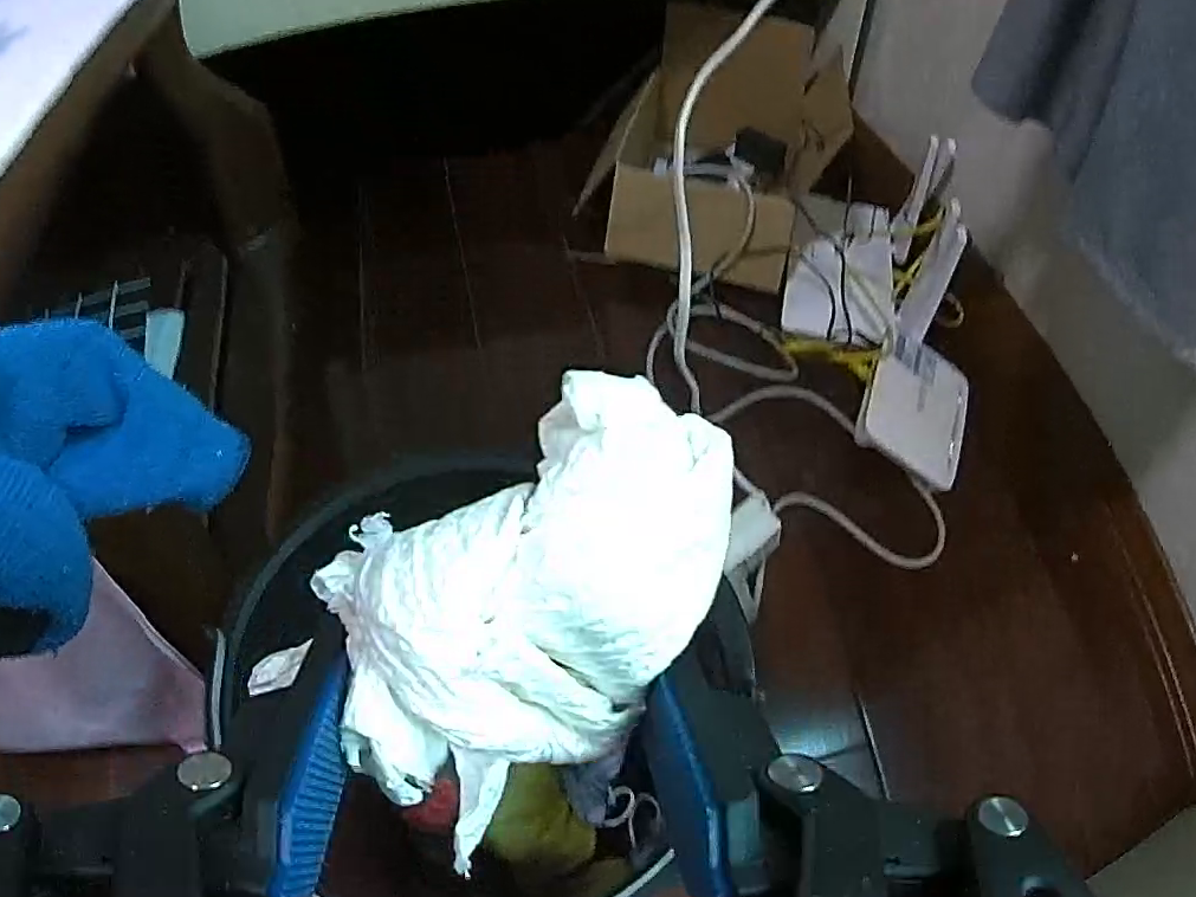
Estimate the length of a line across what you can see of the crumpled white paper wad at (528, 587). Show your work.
True size ≈ 4.0 cm
Opposite edges: (461, 507), (637, 718)
Size in pixels = √((637 - 461)² + (718 - 507)²) = 275 px
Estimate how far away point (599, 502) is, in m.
0.094
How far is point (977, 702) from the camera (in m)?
0.484
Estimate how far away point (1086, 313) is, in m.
0.528
